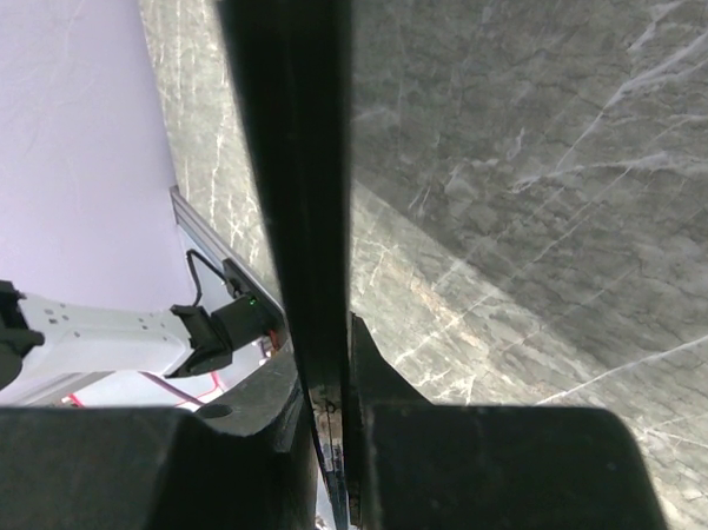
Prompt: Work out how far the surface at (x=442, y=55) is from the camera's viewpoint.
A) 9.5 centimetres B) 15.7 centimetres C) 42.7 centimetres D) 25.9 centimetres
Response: D

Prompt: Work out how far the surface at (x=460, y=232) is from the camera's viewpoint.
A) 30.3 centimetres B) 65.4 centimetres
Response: A

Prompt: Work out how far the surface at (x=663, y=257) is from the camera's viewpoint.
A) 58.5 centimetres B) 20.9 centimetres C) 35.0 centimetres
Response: B

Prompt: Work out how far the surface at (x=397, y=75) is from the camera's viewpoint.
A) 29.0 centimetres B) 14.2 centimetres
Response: A

